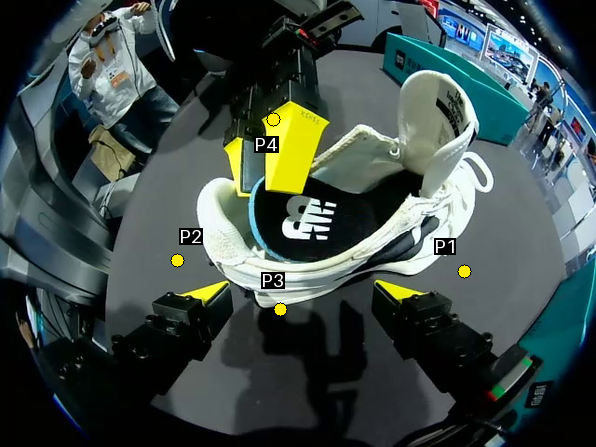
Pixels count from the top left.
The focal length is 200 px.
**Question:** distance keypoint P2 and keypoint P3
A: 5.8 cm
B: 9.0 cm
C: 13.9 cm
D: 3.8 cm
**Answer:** C

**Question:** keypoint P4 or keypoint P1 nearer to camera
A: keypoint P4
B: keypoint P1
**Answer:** A

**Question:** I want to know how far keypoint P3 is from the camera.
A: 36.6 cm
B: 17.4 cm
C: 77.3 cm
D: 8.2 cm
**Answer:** B

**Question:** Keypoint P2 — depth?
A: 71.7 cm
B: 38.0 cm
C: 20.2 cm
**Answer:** C

